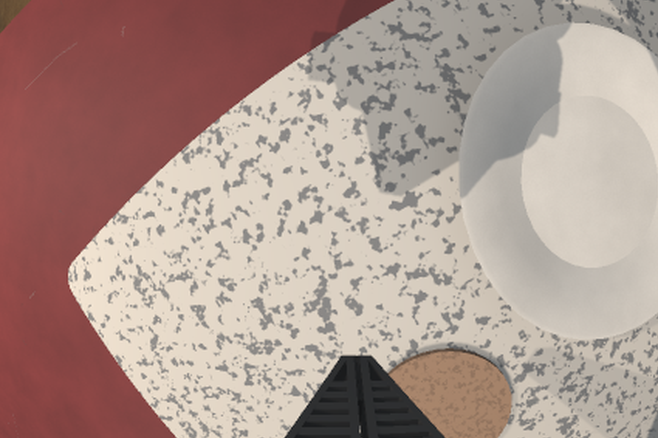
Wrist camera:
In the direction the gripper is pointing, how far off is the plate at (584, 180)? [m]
0.064m
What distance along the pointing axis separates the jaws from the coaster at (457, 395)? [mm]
39mm
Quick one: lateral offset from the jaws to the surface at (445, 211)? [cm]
right 4.8cm
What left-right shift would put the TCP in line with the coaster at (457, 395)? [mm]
right 64mm
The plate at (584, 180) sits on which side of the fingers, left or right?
right
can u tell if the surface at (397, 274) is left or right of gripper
right
